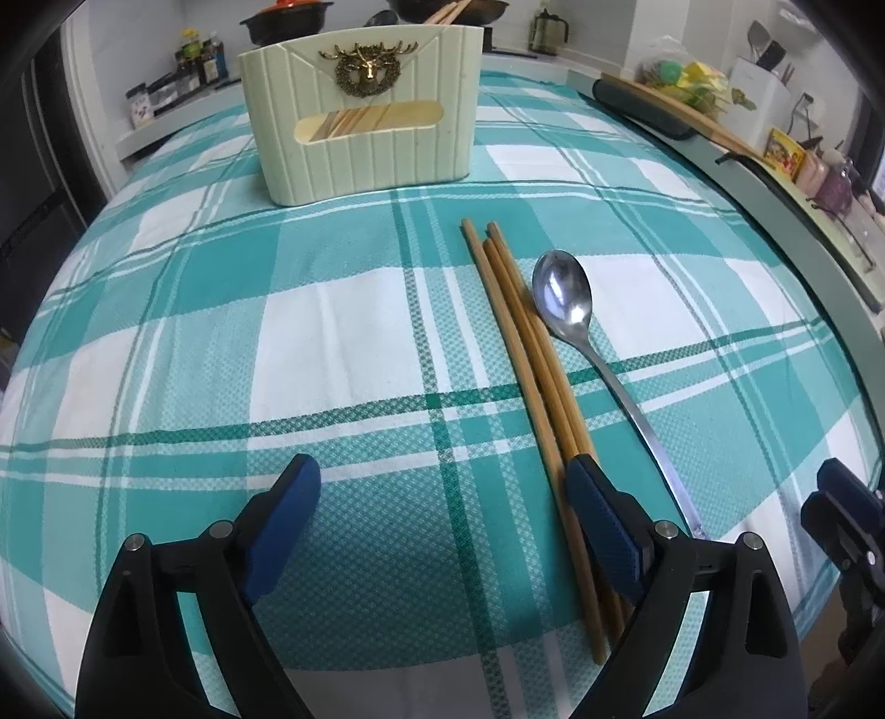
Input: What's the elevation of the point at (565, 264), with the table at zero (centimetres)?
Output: 2.3
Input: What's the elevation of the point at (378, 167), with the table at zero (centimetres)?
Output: 1.8
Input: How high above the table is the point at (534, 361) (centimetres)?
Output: 0.0
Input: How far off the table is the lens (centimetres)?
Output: 12.1
